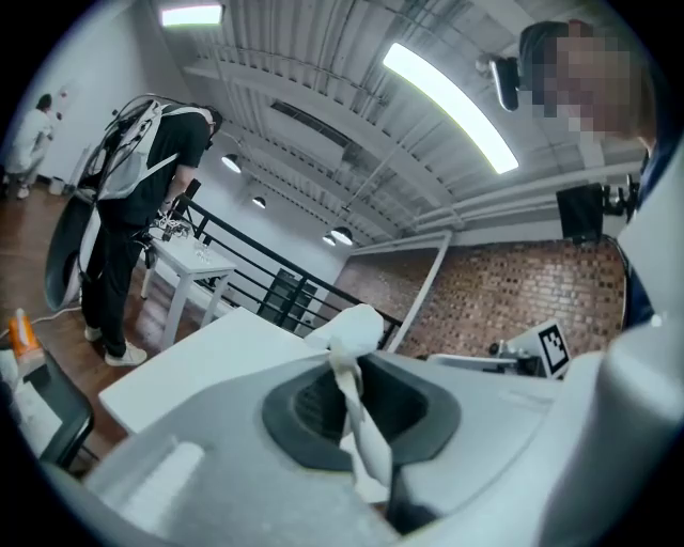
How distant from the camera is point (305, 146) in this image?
83.79 inches

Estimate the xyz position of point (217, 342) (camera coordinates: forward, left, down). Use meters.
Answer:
(0.341, 0.354, 0.194)

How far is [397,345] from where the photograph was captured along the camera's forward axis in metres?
1.975

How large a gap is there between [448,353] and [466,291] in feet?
2.394

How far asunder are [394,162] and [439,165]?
0.600 metres

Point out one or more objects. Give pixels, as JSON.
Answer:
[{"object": "tissue", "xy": [358, 340]}, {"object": "table", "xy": [203, 358]}]

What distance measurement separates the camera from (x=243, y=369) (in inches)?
12.62

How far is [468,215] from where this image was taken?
1.655 metres

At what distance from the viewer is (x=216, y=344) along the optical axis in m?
0.331

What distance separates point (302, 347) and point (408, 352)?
1.723 metres

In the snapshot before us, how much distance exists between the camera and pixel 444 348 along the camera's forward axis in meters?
1.489

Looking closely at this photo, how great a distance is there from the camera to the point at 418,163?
1762 mm

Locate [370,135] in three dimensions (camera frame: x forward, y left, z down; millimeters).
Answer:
(1581, -262, -1643)

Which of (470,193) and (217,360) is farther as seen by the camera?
(470,193)

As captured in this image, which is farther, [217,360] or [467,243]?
[467,243]

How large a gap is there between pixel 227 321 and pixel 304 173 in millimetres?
3500

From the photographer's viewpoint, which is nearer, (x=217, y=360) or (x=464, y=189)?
(x=217, y=360)

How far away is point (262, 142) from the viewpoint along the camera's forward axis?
274.7 cm
